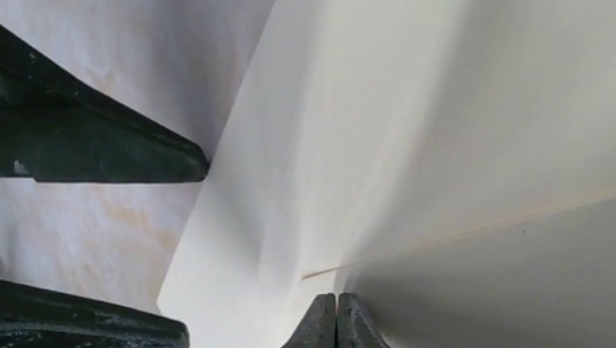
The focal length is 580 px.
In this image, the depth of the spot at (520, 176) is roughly 10.3cm.
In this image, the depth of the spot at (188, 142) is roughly 18.3cm.
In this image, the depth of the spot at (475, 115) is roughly 10.7cm.
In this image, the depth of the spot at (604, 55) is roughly 8.7cm.
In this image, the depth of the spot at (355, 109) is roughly 13.2cm.
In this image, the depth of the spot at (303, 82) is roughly 14.4cm.
